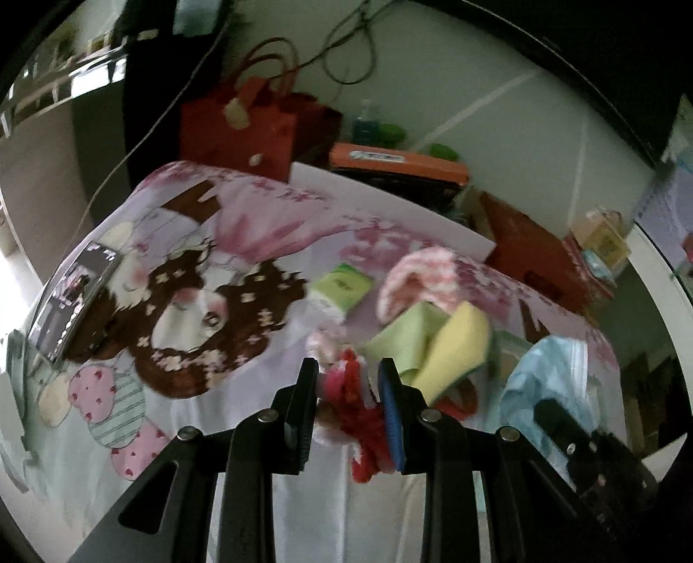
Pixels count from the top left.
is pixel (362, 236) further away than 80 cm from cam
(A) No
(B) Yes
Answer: A
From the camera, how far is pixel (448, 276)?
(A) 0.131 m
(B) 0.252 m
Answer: B
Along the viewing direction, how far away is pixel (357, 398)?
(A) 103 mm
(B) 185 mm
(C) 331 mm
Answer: A
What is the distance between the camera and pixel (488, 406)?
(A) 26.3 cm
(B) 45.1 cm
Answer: A
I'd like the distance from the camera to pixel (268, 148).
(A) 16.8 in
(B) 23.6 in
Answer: A
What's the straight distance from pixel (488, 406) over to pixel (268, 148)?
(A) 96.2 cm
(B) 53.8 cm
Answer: B
